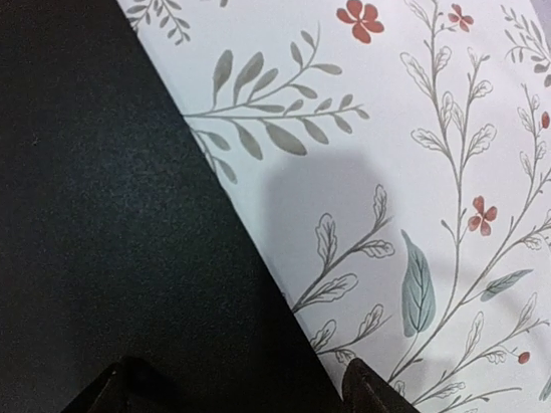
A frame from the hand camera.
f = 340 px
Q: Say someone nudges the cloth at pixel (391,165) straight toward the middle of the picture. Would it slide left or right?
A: left
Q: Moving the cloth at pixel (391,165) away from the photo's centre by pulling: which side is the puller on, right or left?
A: right
